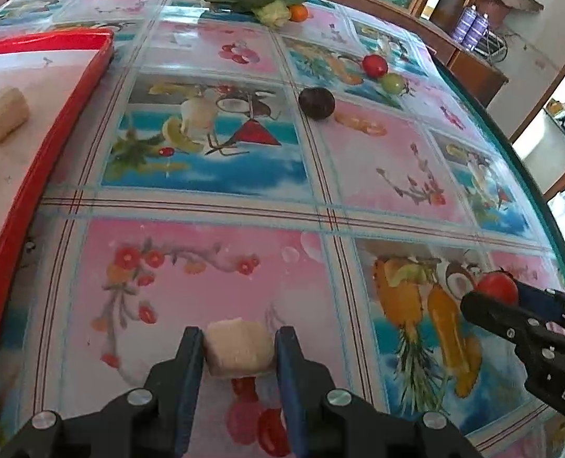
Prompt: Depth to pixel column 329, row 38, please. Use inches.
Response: 15.7 in, roughly.

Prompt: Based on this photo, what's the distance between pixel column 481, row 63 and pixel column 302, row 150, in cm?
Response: Roughly 151.0 cm in a straight line.

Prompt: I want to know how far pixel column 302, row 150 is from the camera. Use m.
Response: The depth is 0.217 m.

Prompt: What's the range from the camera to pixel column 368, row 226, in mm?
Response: I'd estimate 194 mm.

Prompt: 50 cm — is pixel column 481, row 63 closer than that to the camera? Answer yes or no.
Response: No

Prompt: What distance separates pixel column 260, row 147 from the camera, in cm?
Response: 20.6 cm.

